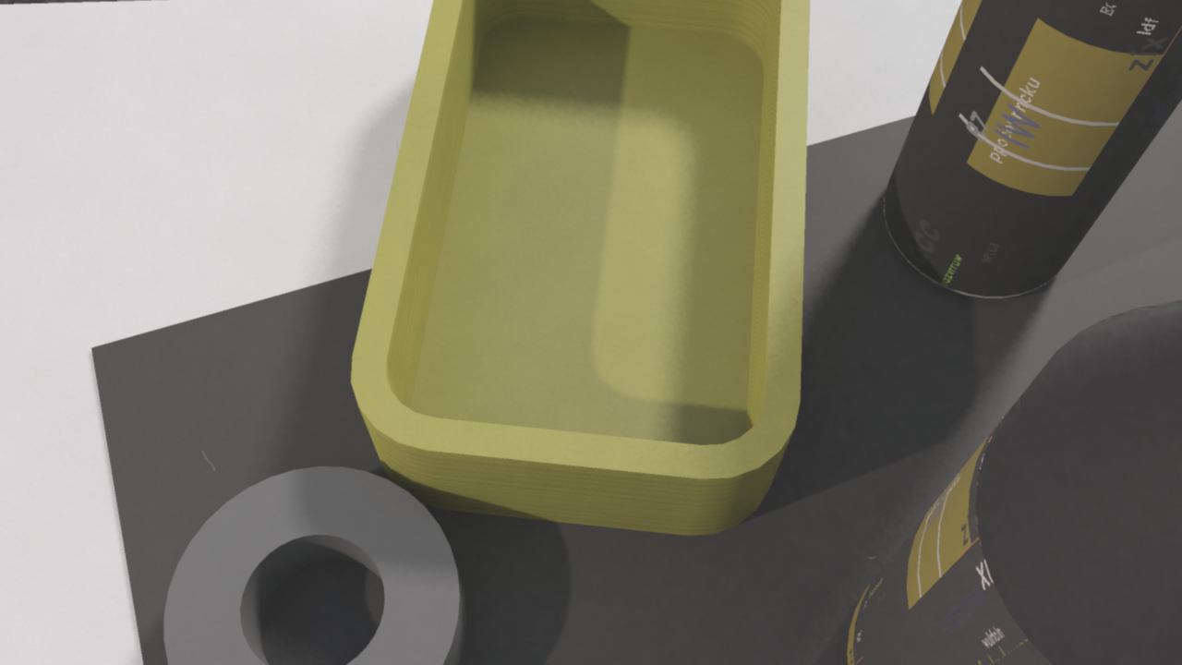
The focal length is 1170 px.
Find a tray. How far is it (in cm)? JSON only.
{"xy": [594, 262], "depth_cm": 32.2}
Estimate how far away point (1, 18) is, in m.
0.366
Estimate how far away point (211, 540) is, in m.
0.267
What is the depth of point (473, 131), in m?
0.342
